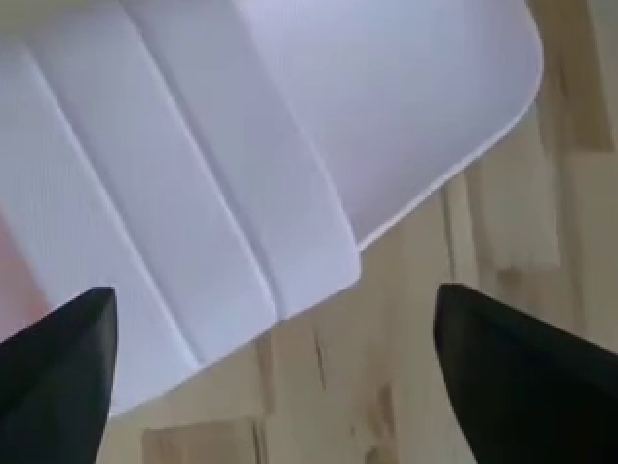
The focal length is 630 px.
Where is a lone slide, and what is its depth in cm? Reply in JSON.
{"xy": [154, 145], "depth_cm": 14.1}
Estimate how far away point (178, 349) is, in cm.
15.3
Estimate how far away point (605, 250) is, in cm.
26.5
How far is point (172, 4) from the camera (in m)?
0.14
